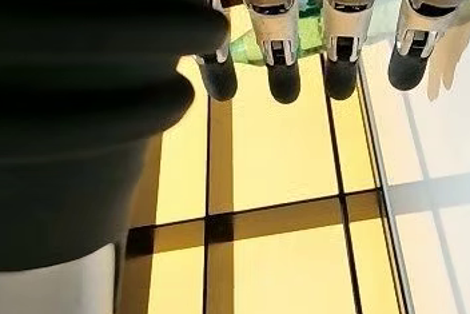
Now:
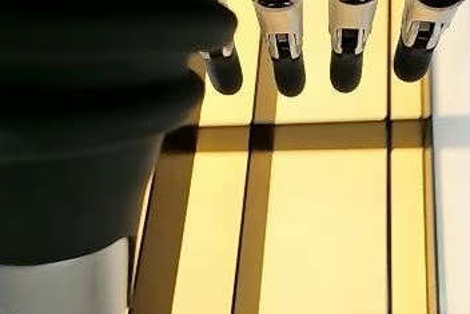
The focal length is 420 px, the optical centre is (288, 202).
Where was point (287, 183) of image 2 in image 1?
[251, 271]
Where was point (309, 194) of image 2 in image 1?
[274, 279]
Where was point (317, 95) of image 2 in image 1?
[268, 180]
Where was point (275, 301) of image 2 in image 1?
out of view
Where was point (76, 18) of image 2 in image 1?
on the gripper
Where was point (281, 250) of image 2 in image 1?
out of view
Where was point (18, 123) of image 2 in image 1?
on the gripper
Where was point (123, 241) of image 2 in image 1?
on the gripper
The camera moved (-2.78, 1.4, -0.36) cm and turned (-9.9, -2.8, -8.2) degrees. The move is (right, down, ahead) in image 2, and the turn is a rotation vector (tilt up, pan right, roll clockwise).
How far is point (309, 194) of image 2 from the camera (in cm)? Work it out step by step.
Match in image 1: (274, 279)
Lens distortion: small
Without the rotation = (274, 279) rotated by (9.9, 2.8, 8.2) degrees = (289, 205)
Parallax in x = 289 - 309 = -20 px
Pixels from centre = 289 - 288 = 1 px
Depth = (focal length × move right - pixels from centre × move ahead) / parallax = (420 × (-2.78) - 1 × (-0.36)) / (-20) = (-1167.6 - (-0.36)) / (-20) = -1167.24 / (-20) = 58.4 cm
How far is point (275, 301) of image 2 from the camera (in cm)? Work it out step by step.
Match in image 1: out of view, so can't triangulate
Depth ≈ 56.3 cm
